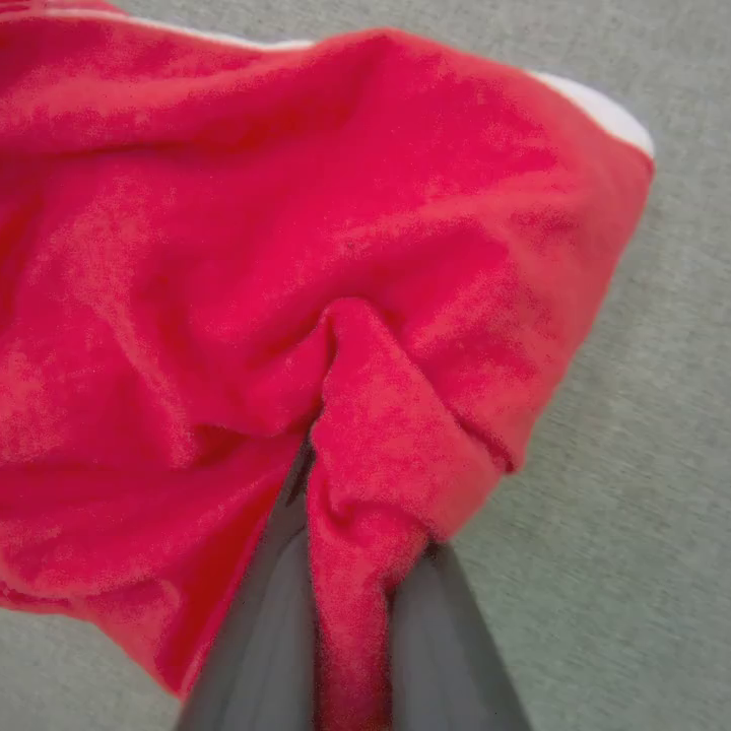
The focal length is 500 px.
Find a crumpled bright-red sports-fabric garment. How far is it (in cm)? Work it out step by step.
Location: (113, 255)
Edges: (115, 640), (246, 40)
Size in the image = sqrt((246 - 115)**2 + (640 - 40)**2) = 614 px
Actual size ~ 14.5 cm
Depth = focal length * actual size / size in the image = 500 * 14.5 / 614 = 11.8 cm
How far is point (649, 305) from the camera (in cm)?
12.5
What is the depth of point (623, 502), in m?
0.119
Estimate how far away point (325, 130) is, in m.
0.118
